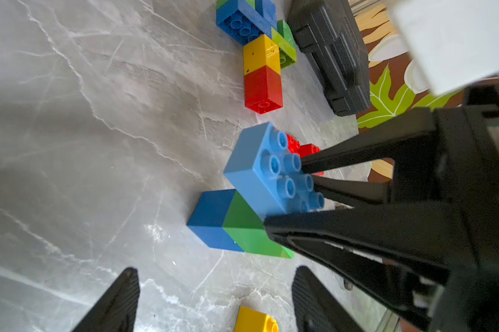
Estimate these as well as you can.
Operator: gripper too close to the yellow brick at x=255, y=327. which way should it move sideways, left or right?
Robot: left
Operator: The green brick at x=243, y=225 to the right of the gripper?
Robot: yes
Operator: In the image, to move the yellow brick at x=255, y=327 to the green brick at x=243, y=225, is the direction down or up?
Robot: up
